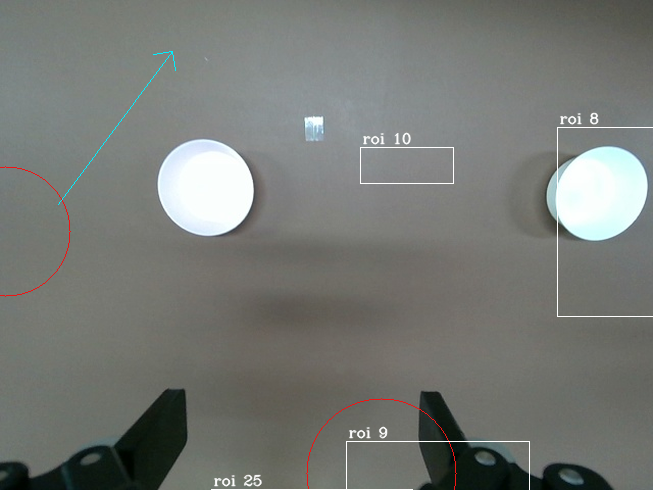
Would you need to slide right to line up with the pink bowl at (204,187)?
no
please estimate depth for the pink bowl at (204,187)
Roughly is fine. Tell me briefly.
Seen from the camera, the pink bowl at (204,187) lies at a depth of 53cm.
